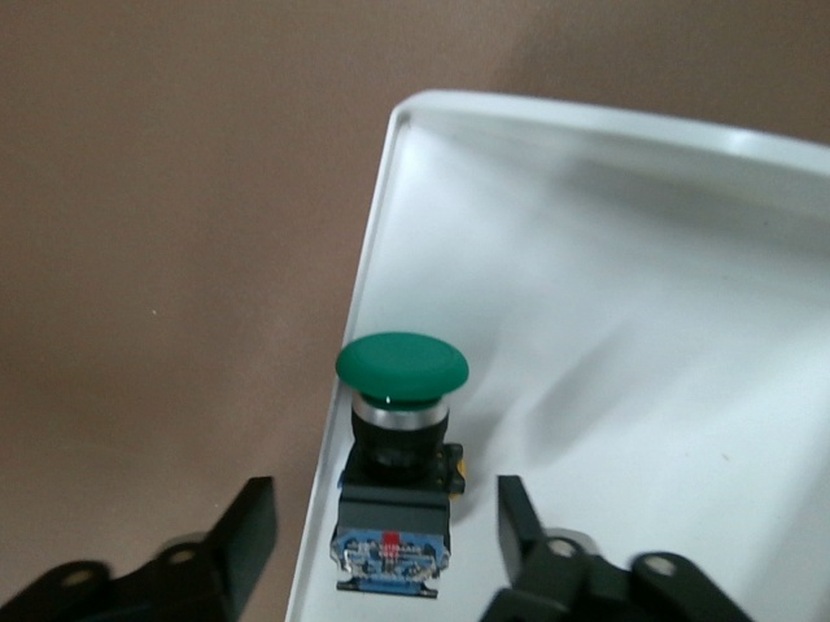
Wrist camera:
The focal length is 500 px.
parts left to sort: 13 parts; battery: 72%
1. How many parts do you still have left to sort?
There are 13 parts left to sort.
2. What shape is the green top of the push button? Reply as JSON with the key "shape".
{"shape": "round"}
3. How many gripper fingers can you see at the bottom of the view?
two fingers
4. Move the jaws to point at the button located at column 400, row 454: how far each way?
0.6 cm to the right, then 2.2 cm up
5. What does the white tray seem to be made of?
smooth plastic
